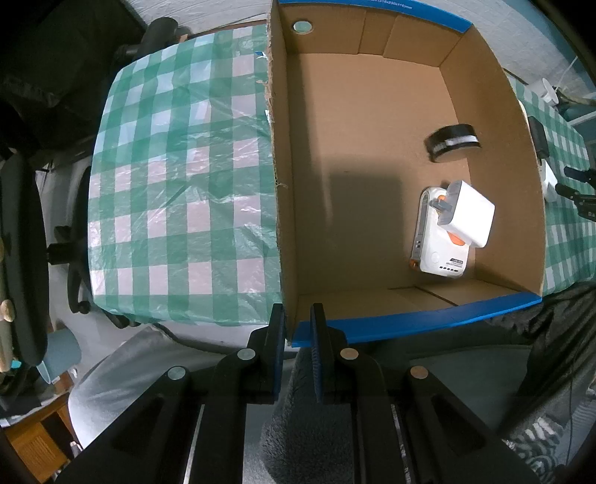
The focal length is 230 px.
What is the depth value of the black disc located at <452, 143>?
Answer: 16.1 centimetres.
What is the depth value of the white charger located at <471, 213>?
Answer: 16.6 centimetres.
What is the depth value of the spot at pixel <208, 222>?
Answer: 24.5 centimetres.
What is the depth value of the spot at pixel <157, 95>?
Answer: 22.8 centimetres.
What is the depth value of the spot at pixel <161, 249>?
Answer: 24.6 centimetres.
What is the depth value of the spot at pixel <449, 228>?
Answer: 17.9 centimetres.
